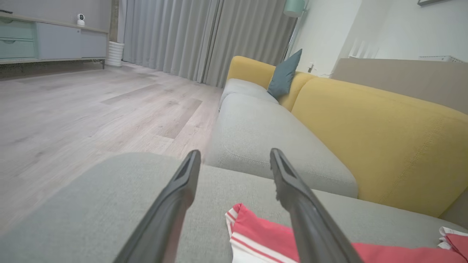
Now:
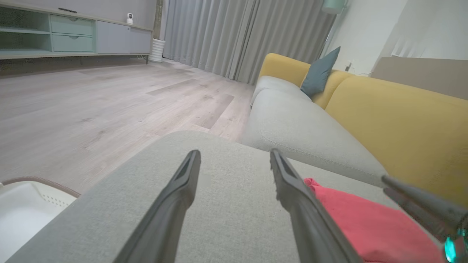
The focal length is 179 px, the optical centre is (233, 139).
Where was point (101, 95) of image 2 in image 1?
[44, 108]
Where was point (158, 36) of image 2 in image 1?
[115, 39]
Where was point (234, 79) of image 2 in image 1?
[202, 82]
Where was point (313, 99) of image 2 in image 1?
[280, 101]
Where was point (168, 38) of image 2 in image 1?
[128, 41]
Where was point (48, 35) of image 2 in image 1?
out of view
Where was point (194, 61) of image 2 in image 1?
[158, 65]
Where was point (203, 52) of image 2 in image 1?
[168, 54]
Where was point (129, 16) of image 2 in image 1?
[80, 18]
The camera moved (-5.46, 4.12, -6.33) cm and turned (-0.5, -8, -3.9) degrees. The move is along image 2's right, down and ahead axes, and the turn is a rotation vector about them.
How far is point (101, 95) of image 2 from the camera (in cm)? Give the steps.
In image 1: (44, 108)
Lens distortion: too large to triangulate
Depth by eye: about 134.8 cm
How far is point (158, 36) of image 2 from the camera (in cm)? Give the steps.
In image 1: (115, 39)
Lens distortion: small
With the camera's turn undone = (115, 39) rotated by (0.5, 8, 3.9) degrees = (154, 38)
Shift in x = 154 - 158 = -4 px, too small to triangulate
Depth by eye: about 292.4 cm
